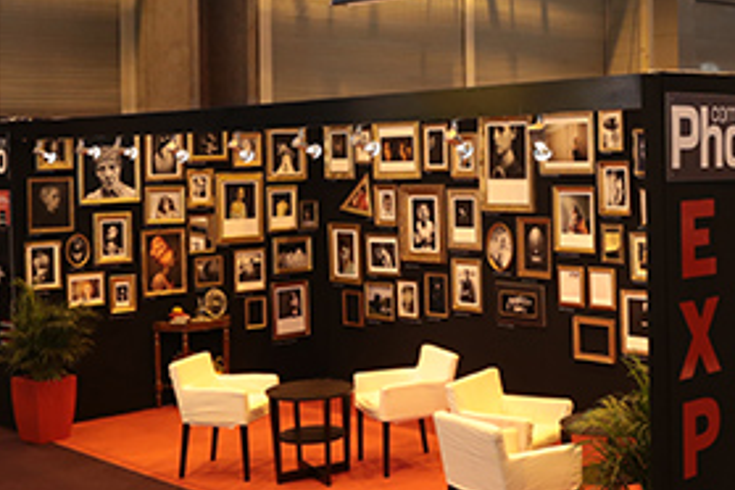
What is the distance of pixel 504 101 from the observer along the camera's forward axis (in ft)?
16.0

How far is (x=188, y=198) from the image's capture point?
31.1 ft

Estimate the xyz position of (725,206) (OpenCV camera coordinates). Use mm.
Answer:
(1483, -155, 4673)

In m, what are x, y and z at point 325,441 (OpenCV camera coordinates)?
(-0.23, 1.15, 7.01)

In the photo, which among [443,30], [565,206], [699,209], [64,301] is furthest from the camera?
[443,30]

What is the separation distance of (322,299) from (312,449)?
6.46 ft

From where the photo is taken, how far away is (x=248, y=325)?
964 centimetres

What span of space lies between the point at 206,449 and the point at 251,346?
64.3 inches

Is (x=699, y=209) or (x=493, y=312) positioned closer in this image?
(x=699, y=209)

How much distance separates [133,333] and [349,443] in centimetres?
262

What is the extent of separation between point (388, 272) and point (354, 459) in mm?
1863

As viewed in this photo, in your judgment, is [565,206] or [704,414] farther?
[565,206]

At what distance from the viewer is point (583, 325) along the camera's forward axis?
772 centimetres

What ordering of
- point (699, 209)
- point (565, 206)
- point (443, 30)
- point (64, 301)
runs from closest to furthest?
point (699, 209), point (565, 206), point (64, 301), point (443, 30)

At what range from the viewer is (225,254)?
9.58 metres

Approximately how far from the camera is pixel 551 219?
25.7ft

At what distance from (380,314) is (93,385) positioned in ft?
7.19

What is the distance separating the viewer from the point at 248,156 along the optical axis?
9.54 m

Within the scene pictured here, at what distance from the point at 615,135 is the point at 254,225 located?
11.2ft

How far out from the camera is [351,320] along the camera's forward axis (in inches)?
374

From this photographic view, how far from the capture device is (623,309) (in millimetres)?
7413

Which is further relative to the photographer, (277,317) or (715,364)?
(277,317)

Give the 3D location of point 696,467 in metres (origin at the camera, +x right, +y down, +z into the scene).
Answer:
(1.33, 0.90, 4.61)
